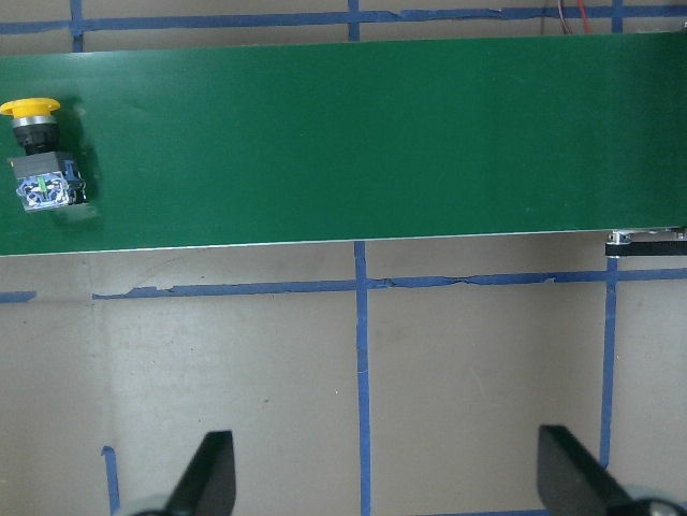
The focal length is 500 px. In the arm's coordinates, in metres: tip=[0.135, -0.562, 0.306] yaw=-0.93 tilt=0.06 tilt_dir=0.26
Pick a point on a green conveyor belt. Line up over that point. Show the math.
Green conveyor belt: pixel (523, 134)
Going straight down, the gripper lands at: (352, 301)
Offset right in the image ≈ 0.134 m
Offset up in the image ≈ 0.138 m
Image right, in the arm's axes = (cos(yaw), sin(yaw)) = (cos(-0.93), sin(-0.93)) = (0.598, -0.802)
Image up, in the arm's axes = (-sin(yaw), cos(yaw)) = (0.802, 0.598)
Move = offset right × image right + offset up × image up = 0.134 × (0.598, -0.802) + 0.138 × (0.802, 0.598) = (0.191, -0.025) m
Goal = tip + move = (0.135, -0.562) + (0.191, -0.025) = (0.326, -0.587) m
Distance to move = √(0.191² + (-0.025)²) = 0.193 m
Lined up before moving (within 0.02 m)? 0.193 ≥ 0.02, so no
